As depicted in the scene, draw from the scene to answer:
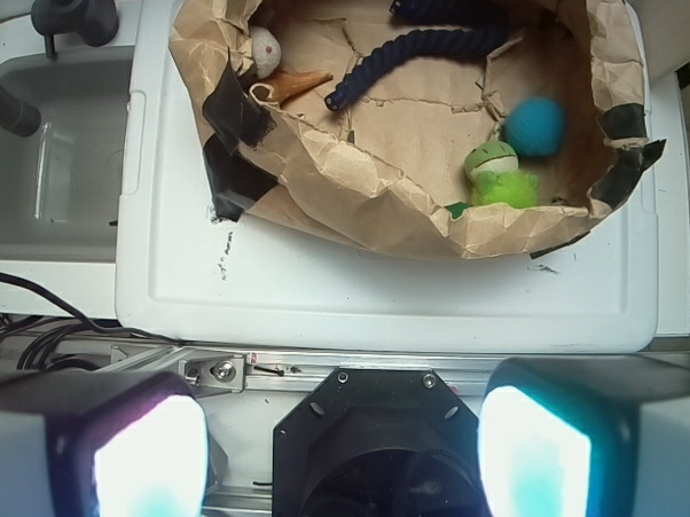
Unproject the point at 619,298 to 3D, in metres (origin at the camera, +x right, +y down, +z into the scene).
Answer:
(0.214, 0.031, 0.288)

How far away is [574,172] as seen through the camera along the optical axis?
26.3cm

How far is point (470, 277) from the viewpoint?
0.941 ft

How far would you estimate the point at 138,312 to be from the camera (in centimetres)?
28.1

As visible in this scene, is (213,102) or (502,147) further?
(502,147)

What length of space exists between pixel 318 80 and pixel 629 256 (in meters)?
0.278

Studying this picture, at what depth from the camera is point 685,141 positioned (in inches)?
11.52

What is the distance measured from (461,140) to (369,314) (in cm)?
15.1

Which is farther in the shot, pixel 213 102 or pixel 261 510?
pixel 261 510

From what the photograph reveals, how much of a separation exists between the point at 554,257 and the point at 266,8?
26.8cm

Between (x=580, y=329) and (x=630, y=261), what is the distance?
68 millimetres

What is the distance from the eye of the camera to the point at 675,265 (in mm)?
290

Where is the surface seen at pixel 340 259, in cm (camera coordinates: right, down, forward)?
(-0.3, 0.1, 28.6)

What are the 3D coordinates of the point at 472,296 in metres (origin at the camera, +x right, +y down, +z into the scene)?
(0.096, 0.028, 0.286)

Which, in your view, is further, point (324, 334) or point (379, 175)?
point (324, 334)

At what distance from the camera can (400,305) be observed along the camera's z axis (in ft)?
0.935

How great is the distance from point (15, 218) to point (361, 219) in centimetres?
30.6

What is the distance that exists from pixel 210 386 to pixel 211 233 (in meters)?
0.118

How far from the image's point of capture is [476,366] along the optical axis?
285 millimetres

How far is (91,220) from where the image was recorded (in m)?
0.290

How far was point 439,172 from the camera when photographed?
0.957 feet
